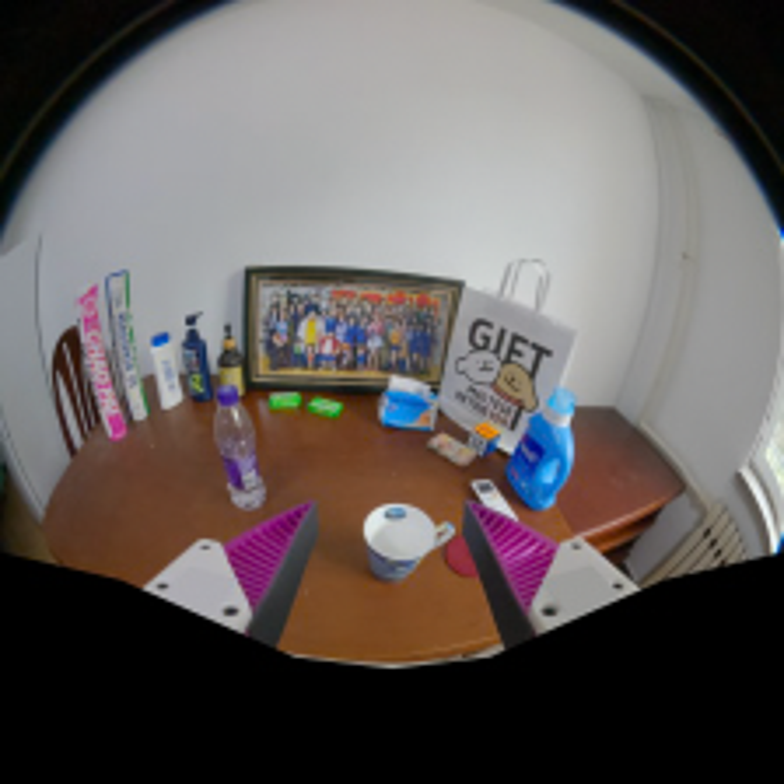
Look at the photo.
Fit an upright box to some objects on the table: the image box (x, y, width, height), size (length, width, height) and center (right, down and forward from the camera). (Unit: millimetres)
1. white mug: [364, 504, 91, 77], [120, 93, 112], [16, 230, 396] mm

